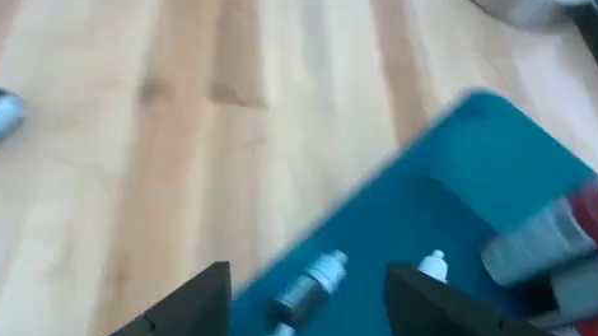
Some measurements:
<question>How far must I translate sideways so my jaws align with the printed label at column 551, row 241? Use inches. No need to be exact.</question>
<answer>right 5 inches</answer>
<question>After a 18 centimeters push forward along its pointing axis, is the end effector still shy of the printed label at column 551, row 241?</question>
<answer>no</answer>
